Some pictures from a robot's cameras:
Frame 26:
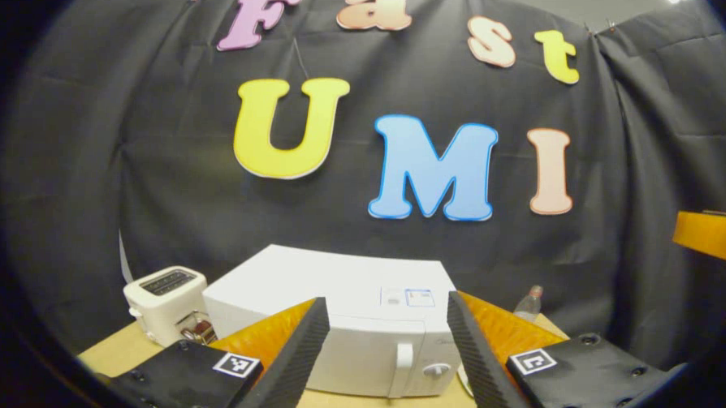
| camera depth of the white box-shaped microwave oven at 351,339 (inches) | 13 |
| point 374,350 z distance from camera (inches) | 13 |
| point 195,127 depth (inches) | 26 |
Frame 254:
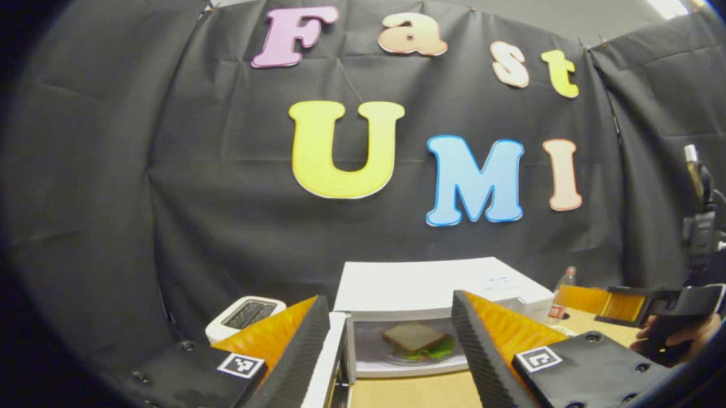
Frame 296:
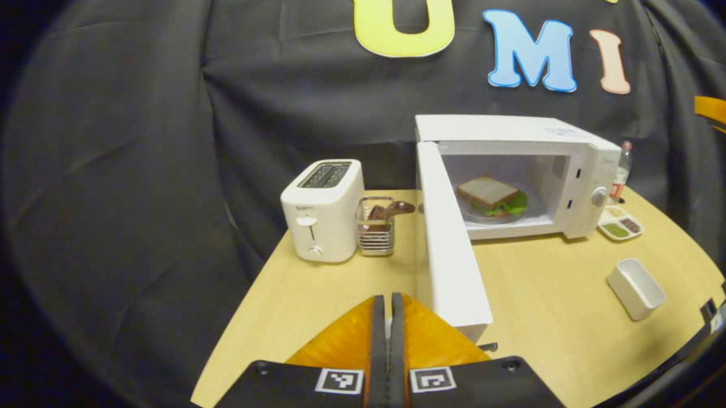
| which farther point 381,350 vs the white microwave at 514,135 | white microwave at 514,135 |
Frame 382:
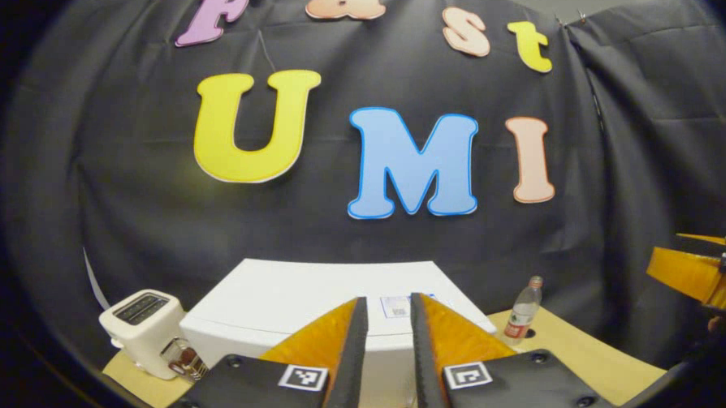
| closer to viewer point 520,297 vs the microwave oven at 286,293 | microwave oven at 286,293 |
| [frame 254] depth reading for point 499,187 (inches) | 31 |
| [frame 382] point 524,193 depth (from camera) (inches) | 27 |
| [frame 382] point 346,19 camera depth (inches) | 23 |
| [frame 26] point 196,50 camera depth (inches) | 25 |
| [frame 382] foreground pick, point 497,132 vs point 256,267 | point 256,267 |
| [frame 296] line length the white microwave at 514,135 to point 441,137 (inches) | 6 |
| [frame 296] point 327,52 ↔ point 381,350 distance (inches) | 31 |
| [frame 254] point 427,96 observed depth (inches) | 30 |
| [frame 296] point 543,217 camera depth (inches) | 20 |
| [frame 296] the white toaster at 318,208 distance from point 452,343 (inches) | 16 |
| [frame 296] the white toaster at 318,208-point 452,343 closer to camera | point 452,343 |
